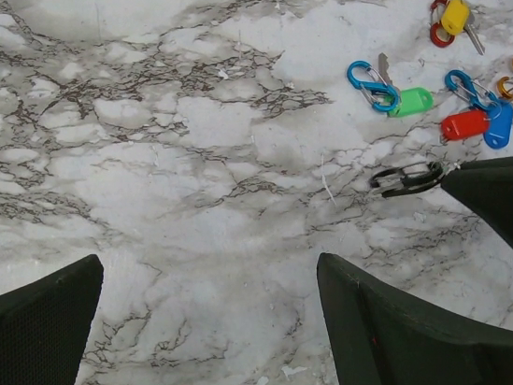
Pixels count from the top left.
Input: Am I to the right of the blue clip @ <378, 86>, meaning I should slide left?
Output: no
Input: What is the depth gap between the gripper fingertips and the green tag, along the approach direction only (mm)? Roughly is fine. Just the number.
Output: 196
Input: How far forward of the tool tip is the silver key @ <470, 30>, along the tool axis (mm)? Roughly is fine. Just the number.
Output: 271
